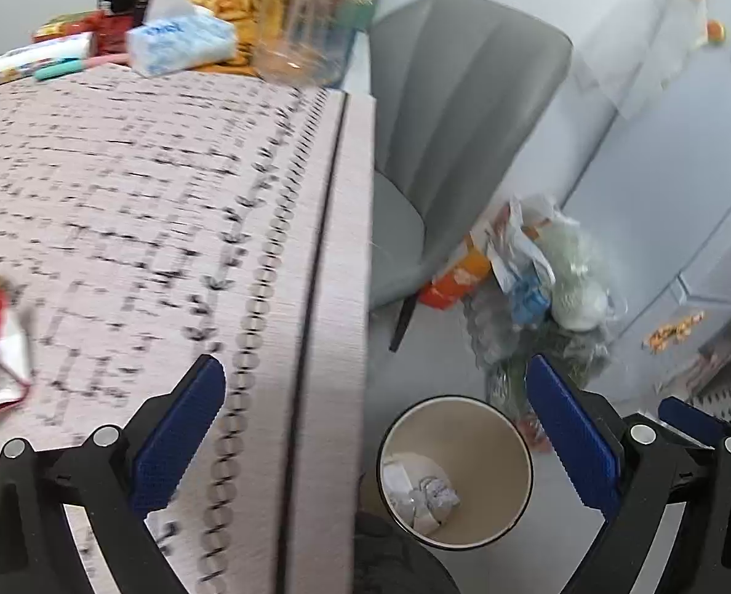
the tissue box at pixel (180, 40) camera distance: 34.6 centimeters
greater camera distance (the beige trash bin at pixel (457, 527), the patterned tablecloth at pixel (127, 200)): the beige trash bin
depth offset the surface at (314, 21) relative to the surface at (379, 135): -44.6 centimeters
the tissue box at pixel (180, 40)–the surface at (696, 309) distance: 114.1 centimeters
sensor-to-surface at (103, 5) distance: 50.3 centimeters
